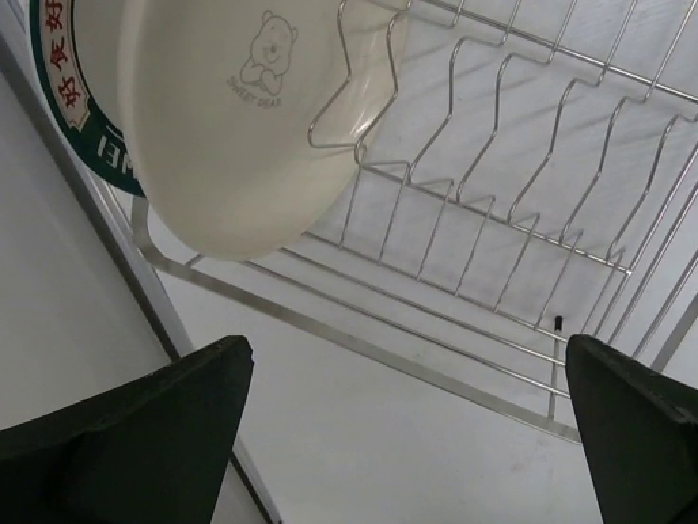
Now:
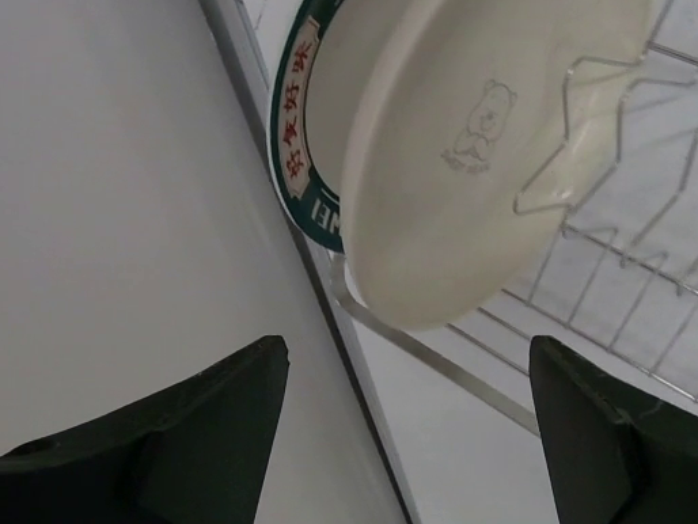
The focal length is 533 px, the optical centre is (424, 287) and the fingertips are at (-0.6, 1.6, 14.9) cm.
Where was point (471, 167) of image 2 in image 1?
[262, 100]
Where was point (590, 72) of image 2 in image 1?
[366, 18]
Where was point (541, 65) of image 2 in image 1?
[317, 4]
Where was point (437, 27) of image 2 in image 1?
out of view
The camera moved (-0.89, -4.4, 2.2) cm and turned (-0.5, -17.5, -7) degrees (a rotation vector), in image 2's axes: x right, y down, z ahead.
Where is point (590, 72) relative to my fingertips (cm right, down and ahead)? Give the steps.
Same point in image 1: (366, 18)
Lens distortion: small
With the camera's turn undone = (366, 18) rotated by (0.5, 17.5, 7) degrees = (565, 11)
Disparity in y = 11 − 72 = -61 px
Pixels from centre = 11 − 287 = -276 px
Depth = (focal length × move down − pixels from centre × move ahead) ÷ disparity = (533 × (-4.4) − (-276) × 2.2) ÷ (-61) = (-2345.2 − (-607.2)) ÷ (-61) = -1738 ÷ (-61) = 28.5 cm
Right of the camera = (x − centre x) × depth ÷ focal length = (590 − 424) × 28.5 ÷ 533 = 8.9 cm
Down from the camera = (y − centre y) × depth ÷ focal length = (72 − 287) × 28.5 ÷ 533 = -11.5 cm
Offset = (right, down, depth) − fingertips = (8.9, -11.5, 28.5) − (-0.6, 1.6, 14.9) = (9.5, -13.1, 13.6) cm
Would closing now pinch that exact spot? no
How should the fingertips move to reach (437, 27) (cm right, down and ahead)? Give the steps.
Same point in image 1: out of view, so can't triangulate
Depth ≈ 15.8 cm
Right of the camera = (x − centre x) × depth ÷ focal length = (437 − 424) × 15.8 ÷ 533 = 0.4 cm
Down from the camera = (y − centre y) × depth ÷ focal length = (27 − 287) × 15.8 ÷ 533 = -7.7 cm
Offset = (right, down, depth) − fingertips = (0.4, -7.7, 15.8) − (-0.6, 1.6, 14.9) = (1.0, -9.3, 0.9) cm
Would closing now pinch that exact spot? no
